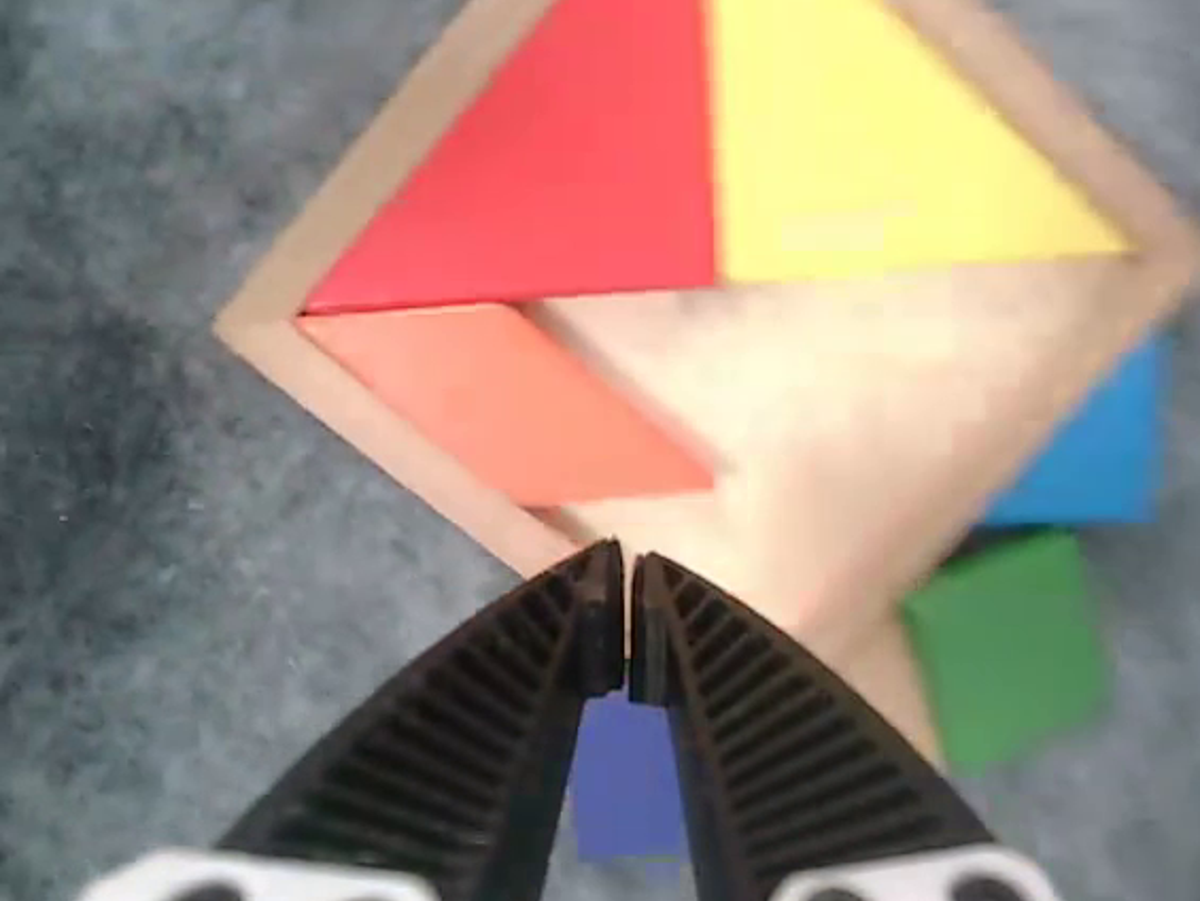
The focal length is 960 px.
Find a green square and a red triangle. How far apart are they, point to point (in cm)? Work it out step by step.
Green square: pixel (1003, 621), depth ≈ 17.8 cm
Red triangle: pixel (568, 185), depth ≈ 16.3 cm
Offset across the image ≈ 11.0 cm
Depth offset = 17.8 - 16.3 = 1.5 cm
Distance = √(offset across the image² + depth offset²) = √(11.0² + 1.5²) = 11.1 cm
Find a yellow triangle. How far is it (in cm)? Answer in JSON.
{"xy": [865, 164], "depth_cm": 16.7}
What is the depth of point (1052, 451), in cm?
17.9
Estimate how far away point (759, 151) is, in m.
0.165
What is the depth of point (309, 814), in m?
0.081
